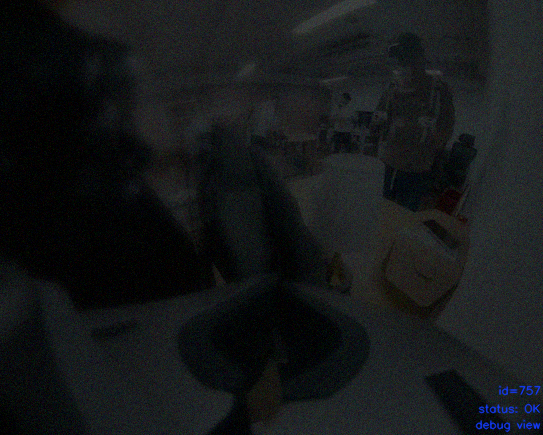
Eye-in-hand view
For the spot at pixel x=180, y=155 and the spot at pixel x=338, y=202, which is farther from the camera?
spot at pixel x=180, y=155
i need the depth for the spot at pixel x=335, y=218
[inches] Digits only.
11.6
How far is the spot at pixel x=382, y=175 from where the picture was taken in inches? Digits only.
9.5
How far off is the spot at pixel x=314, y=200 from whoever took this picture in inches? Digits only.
22.0
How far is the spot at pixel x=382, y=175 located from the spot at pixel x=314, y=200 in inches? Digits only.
12.6
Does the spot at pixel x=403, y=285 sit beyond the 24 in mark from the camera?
no
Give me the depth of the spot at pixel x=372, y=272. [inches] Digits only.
18.9
